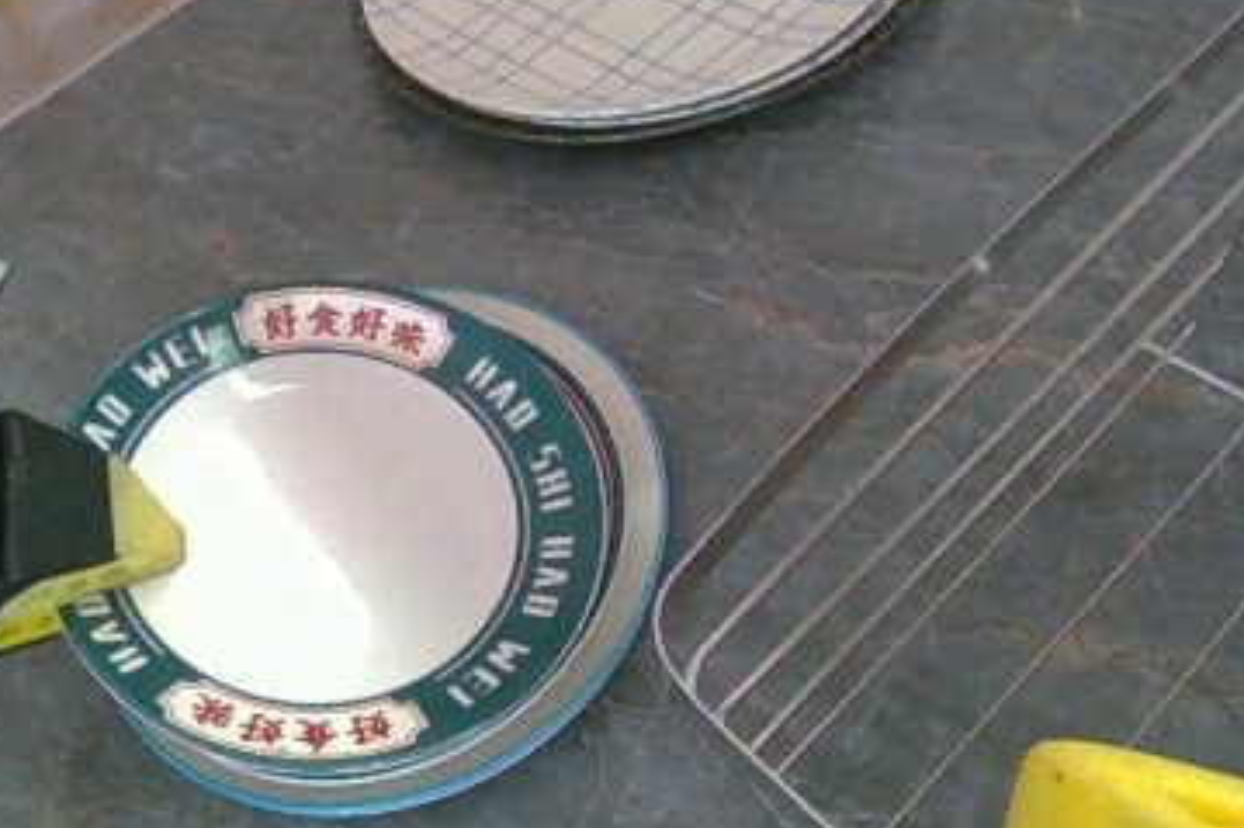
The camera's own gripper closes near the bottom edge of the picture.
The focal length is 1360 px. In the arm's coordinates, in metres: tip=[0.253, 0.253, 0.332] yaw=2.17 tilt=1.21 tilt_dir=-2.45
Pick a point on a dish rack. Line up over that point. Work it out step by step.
Dish rack: pixel (1169, 486)
Going straight down, the gripper lands: below the image
Error right in the image: about 0.162 m
Error up in the image: about 0.208 m
Image right, in the arm's axes = (cos(yaw), sin(yaw)) = (cos(2.17), sin(2.17)) = (-0.564, 0.826)
Image up, in the arm's axes = (-sin(yaw), cos(yaw)) = (-0.826, -0.564)
Move = error right * image right + error up * image up = 0.162 * (-0.564, 0.826) + 0.208 * (-0.826, -0.564) = (-0.263, 0.017) m
New position = tip + move = (0.253, 0.253) + (-0.263, 0.017) = (-0.010, 0.270) m
Distance to move = sqrt((-0.263)^2 + 0.017^2) = 0.264 m
Lined up already (within 0.02 m)? 0.264 >= 0.02, so no
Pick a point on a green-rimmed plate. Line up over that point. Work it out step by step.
Green-rimmed plate: pixel (375, 469)
Going straight down, the gripper lands: below the image
Error right in the image: about -0.091 m
Error up in the image: about 0.239 m
Image right, in the arm's axes = (cos(yaw), sin(yaw)) = (cos(2.17), sin(2.17)) = (-0.564, 0.826)
Image up, in the arm's axes = (-sin(yaw), cos(yaw)) = (-0.826, -0.564)
Move = error right * image right + error up * image up = -0.091 * (-0.564, 0.826) + 0.239 * (-0.826, -0.564) = (-0.146, -0.210) m
New position = tip + move = (0.253, 0.253) + (-0.146, -0.210) = (0.107, 0.043) m
Distance to move = sqrt((-0.146)^2 + (-0.210)^2) = 0.256 m
Lined up already (within 0.02 m)? 0.256 >= 0.02, so no
